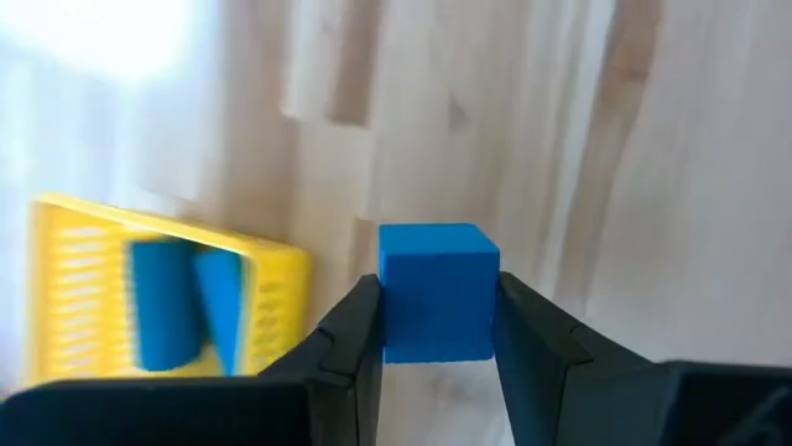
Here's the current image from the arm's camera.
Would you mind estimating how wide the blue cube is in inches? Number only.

1.1

